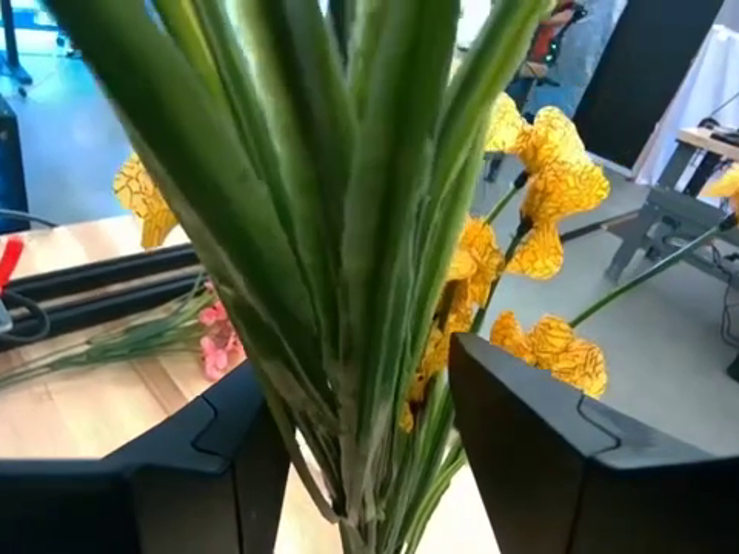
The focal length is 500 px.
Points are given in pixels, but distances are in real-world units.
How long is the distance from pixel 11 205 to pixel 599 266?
290.5 cm

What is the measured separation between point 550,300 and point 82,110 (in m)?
3.082

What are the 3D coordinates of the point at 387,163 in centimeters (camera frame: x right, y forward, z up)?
(0.2, 6.5, 1.5)

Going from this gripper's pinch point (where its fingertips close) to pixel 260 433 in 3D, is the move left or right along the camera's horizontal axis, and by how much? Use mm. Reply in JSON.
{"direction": "left", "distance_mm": 19}

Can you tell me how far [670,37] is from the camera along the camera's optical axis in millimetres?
3689

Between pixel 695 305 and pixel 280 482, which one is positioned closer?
pixel 280 482

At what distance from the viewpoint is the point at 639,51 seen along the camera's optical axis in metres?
3.853

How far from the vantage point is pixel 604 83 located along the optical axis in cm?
409.8

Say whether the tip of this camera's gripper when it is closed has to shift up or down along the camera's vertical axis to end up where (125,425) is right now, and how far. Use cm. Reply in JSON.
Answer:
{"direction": "down", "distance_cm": 9.7}

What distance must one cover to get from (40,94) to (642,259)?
398.9 cm

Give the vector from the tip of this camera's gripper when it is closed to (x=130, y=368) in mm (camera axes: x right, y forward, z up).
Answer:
(-210, 309, -61)

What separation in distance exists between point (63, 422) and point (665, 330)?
268.8 centimetres

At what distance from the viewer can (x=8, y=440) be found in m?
0.338

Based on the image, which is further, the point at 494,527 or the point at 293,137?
the point at 494,527

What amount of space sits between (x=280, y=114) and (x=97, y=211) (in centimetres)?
240.2

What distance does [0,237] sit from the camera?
1.692 feet

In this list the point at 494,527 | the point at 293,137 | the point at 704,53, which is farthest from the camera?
the point at 704,53

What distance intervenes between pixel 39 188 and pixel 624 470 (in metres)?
2.639

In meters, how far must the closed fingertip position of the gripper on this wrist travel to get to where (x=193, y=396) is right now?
0.350

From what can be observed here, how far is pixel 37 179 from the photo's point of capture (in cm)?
223.1

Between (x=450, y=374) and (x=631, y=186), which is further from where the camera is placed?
(x=631, y=186)

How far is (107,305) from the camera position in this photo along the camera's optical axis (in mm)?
450

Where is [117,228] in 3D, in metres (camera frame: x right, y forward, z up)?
(-0.303, 0.581, 0.058)

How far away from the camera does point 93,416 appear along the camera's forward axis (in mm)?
372

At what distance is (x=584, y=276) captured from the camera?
2799 millimetres

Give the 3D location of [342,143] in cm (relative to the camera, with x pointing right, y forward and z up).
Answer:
(-0.4, 6.6, 1.8)

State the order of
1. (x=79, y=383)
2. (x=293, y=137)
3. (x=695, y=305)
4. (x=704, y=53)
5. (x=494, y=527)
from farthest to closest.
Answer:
(x=704, y=53) → (x=695, y=305) → (x=79, y=383) → (x=494, y=527) → (x=293, y=137)
